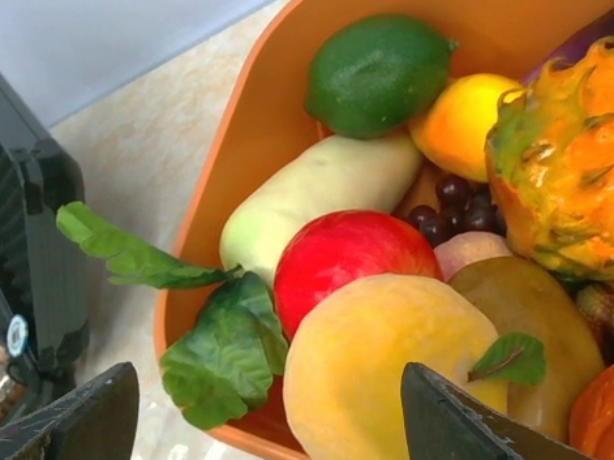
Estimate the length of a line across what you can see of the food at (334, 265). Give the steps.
Physical size ≈ 7.2 cm
Edges: (274, 290), (420, 232)
Apparent size = √((420 - 274)² + (290 - 232)²) = 157 px
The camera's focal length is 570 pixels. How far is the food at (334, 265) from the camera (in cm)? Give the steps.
Depth = focal length × physical size / apparent size = 570 × 7.2 / 157 = 26.1 cm
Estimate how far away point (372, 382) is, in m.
0.168
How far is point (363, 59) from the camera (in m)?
0.316
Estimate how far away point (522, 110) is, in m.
0.229
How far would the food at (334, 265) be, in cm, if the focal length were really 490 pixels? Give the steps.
Depth = focal length × physical size / apparent size = 490 × 7.2 / 157 = 22.5 cm
